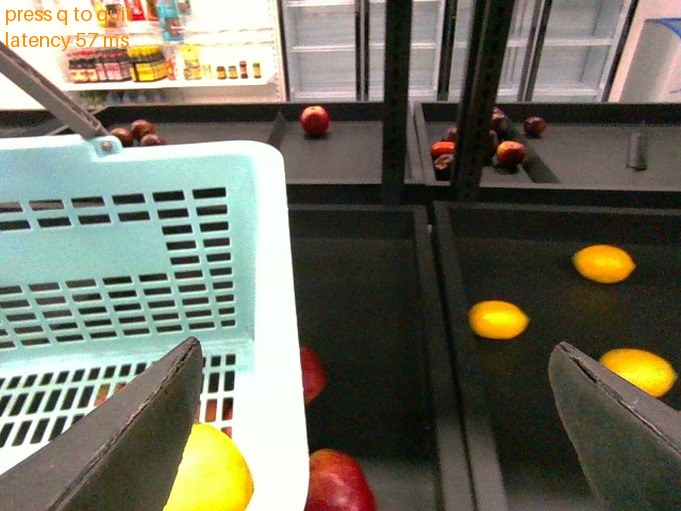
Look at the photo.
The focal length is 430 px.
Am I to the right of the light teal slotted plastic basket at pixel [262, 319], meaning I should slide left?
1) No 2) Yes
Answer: 2
